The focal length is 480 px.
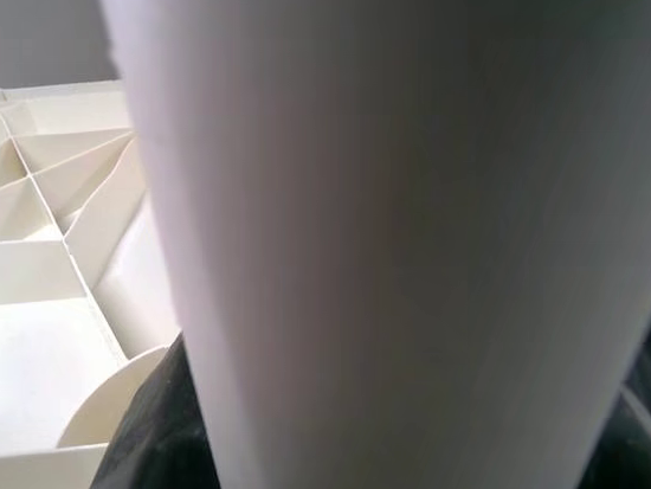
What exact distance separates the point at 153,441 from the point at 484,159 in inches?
1.96

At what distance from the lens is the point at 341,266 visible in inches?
2.00

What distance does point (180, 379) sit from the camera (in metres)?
0.064

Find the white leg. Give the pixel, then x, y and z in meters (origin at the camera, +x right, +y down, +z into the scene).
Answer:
(411, 261), at (0.009, 0.002, 0.050)

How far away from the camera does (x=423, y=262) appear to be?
0.164ft

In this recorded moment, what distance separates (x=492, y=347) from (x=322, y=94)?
0.110ft

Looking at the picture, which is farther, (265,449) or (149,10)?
(265,449)

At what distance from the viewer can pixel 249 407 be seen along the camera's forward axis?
61mm

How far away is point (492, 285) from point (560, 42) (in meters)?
0.024

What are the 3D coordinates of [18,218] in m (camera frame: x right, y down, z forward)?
(-0.208, -0.018, 0.319)

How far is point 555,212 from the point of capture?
0.157 feet

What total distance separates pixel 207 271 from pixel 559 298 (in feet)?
0.130

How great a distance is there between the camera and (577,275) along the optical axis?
0.170 ft

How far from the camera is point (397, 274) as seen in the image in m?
0.051

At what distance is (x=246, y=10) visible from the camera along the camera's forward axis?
4.1cm

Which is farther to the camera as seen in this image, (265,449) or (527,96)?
(265,449)

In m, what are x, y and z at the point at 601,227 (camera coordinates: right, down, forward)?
(0.028, -0.002, 0.050)
